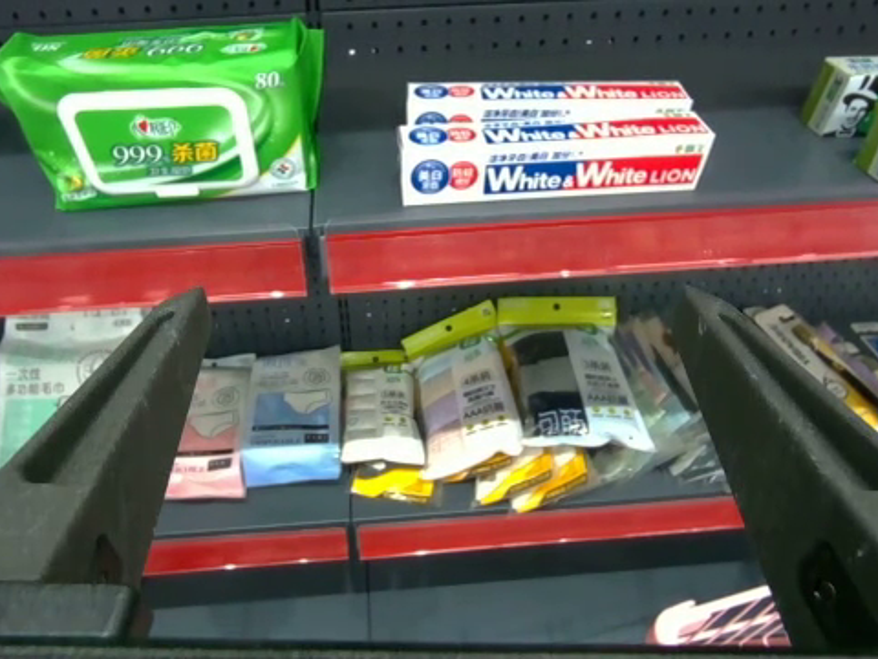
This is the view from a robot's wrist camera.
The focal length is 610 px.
Taking the long white carton located at (469, 163) as the reference point, is the green wipes pack located at (167, 112) to the right or to the left in the picture?
1: left
2: right
Answer: 1
Is the width of the long white carton located at (469, 163) too great for fingers that open to 10 cm?
1: Yes
2: No
Answer: 2
